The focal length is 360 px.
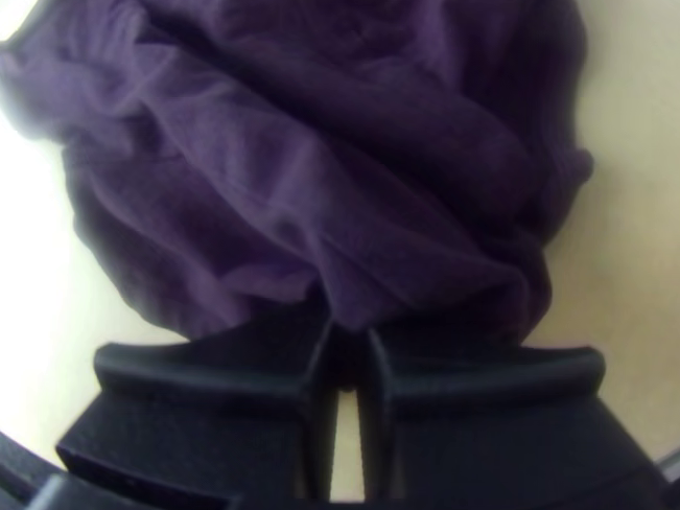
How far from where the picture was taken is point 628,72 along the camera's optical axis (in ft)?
0.400

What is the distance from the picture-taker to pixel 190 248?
119 millimetres

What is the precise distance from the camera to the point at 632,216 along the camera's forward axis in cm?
11.3

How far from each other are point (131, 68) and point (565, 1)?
223 mm

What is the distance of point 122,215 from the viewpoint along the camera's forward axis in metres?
0.129

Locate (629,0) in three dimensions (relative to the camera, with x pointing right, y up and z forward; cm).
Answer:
(18.7, 15.4, 12.7)

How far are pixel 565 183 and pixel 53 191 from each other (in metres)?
0.262

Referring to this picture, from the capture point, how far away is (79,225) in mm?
134

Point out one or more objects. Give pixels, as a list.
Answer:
- shirt [298, 171]

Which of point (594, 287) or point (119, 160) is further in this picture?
point (119, 160)

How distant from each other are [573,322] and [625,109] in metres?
0.105

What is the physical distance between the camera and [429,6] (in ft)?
0.372

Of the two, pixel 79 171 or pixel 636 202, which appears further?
pixel 79 171

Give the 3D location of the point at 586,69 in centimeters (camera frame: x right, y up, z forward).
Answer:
(11.8, 8.3, 12.3)

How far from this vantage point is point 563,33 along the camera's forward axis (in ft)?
0.391

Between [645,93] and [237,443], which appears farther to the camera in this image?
[645,93]

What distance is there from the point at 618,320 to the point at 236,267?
0.145 metres

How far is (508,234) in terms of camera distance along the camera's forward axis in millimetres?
101
